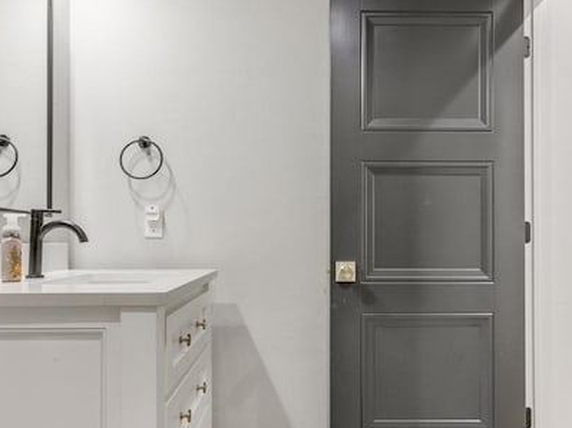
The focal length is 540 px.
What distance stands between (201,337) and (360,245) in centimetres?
70

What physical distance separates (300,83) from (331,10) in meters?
0.32

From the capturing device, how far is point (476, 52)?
2.09 metres

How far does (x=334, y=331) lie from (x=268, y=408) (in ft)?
1.52

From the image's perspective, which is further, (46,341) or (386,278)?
(386,278)

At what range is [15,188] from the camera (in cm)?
196

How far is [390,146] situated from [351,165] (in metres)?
0.17

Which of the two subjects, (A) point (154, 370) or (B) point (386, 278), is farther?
(B) point (386, 278)

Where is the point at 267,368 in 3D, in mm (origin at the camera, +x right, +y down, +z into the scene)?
(-74, 650, 2279)

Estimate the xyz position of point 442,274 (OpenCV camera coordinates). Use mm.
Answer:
(625, 241, 2101)

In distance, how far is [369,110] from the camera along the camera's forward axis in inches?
84.1

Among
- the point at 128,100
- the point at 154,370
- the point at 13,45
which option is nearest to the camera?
the point at 154,370

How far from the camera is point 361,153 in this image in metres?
2.13

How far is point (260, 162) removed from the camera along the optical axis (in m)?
2.29

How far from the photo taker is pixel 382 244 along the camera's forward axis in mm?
2129

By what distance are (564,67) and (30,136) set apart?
2124mm

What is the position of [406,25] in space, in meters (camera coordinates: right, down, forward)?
(0.48, -0.75, 2.12)

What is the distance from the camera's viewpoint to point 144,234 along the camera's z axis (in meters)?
2.31

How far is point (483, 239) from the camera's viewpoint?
82.2 inches

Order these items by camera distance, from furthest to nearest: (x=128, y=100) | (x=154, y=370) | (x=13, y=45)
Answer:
1. (x=128, y=100)
2. (x=13, y=45)
3. (x=154, y=370)

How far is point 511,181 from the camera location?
2070mm

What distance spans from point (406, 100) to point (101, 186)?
130 centimetres
